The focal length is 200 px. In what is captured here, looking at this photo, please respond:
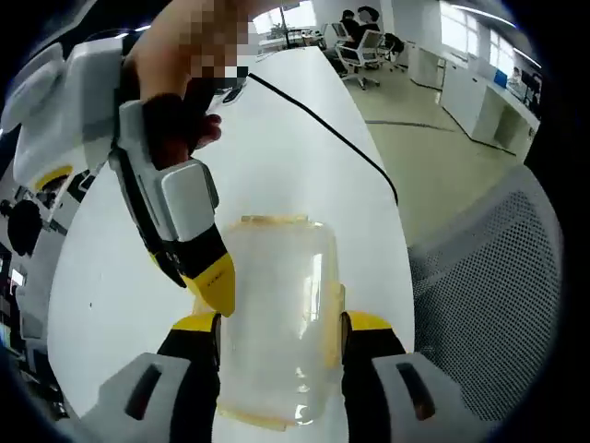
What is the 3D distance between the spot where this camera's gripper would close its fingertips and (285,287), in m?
0.091

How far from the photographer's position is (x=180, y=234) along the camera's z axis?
0.076 meters

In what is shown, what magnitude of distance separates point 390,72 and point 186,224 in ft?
13.903

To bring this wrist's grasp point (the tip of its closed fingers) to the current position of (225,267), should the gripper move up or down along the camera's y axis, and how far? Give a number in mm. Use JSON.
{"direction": "up", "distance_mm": 26}

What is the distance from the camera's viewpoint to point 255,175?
316 millimetres

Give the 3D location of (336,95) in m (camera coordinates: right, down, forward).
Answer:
(0.125, -0.349, 0.442)

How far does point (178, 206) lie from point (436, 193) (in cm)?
162.7

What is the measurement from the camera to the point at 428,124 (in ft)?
5.204

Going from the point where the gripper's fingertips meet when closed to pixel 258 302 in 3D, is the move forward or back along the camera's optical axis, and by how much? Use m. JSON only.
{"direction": "forward", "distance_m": 0.084}

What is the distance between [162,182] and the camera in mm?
65

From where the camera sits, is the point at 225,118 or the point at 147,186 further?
the point at 225,118

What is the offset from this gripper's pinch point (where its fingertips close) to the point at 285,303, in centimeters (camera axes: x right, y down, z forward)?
(-0.3, 3.7, 7.8)

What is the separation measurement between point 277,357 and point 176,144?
0.207m

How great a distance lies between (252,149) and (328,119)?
17.8 cm

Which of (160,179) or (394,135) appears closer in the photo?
(160,179)

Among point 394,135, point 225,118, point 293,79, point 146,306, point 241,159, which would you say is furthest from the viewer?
point 394,135

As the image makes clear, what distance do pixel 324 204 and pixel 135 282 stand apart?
34.1 centimetres

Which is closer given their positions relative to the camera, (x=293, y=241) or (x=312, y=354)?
(x=312, y=354)

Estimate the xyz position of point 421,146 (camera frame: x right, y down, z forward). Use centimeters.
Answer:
(125.2, -73.1, 144.3)

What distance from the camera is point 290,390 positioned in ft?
0.485

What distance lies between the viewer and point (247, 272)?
23.0 cm

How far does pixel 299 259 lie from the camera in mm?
227

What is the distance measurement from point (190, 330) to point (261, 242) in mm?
175

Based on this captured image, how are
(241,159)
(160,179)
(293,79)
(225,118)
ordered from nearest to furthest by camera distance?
(160,179)
(241,159)
(225,118)
(293,79)

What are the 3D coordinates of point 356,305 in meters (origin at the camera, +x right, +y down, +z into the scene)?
(0.070, 0.088, 0.187)

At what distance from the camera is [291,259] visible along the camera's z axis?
0.229 meters

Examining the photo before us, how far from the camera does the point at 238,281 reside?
0.226m
